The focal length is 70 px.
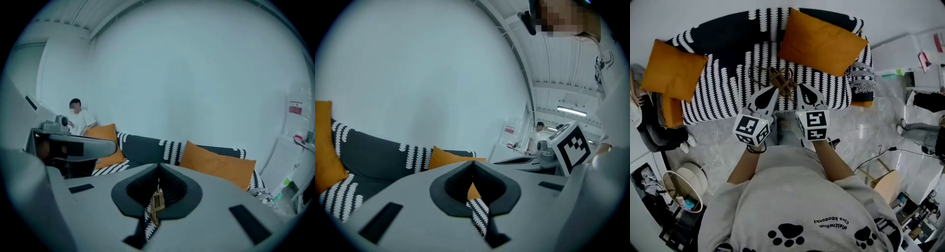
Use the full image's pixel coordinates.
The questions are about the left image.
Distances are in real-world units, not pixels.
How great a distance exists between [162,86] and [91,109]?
5.249 ft

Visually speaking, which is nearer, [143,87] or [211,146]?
[211,146]

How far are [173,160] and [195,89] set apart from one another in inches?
25.59

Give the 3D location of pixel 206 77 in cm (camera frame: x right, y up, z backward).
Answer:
(38.2, 39.1, -46.8)

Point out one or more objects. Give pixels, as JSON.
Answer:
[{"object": "brass buckle", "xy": [157, 201]}]

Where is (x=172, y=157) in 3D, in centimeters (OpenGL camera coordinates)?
(12.6, -28.7, -65.1)

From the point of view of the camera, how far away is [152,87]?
66.3 centimetres

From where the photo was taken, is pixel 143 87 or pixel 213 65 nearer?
pixel 213 65

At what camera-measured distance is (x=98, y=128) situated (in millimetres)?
814

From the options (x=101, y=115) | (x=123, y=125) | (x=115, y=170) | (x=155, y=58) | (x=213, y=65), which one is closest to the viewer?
(x=213, y=65)

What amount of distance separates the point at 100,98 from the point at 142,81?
894 millimetres

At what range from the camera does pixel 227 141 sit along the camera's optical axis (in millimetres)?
512

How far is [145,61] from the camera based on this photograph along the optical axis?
0.61 m

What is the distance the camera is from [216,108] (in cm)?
50.2

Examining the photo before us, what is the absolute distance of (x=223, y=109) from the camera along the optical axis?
48.1cm

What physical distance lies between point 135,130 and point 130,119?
0.14m

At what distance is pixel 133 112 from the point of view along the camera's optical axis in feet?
2.68

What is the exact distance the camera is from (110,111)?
0.98m
